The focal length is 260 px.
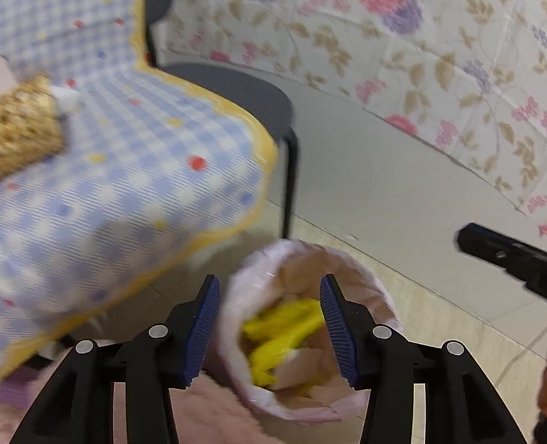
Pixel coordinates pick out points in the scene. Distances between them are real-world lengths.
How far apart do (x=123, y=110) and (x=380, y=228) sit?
2.175ft

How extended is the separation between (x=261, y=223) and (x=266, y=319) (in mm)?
418

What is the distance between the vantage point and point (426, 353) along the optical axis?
6.7cm

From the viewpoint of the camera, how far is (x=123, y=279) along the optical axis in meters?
0.186

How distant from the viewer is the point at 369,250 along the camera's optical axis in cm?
75.8

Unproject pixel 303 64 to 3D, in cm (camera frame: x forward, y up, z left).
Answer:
(50.9, 35.7, -7.1)

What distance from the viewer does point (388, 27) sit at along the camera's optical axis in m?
0.362

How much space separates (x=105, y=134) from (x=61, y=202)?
0.103m

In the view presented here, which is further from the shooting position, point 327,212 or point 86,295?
point 327,212

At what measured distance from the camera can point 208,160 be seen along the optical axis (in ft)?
0.730

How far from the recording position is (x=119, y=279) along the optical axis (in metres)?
0.182

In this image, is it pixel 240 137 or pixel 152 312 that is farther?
pixel 152 312

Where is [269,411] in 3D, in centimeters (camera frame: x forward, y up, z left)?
(24.1, -21.9, 0.4)

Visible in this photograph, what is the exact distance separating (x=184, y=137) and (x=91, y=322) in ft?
1.858

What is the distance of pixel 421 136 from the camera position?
1.547 feet

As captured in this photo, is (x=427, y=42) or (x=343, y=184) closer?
(x=427, y=42)

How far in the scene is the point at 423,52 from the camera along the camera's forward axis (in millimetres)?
359
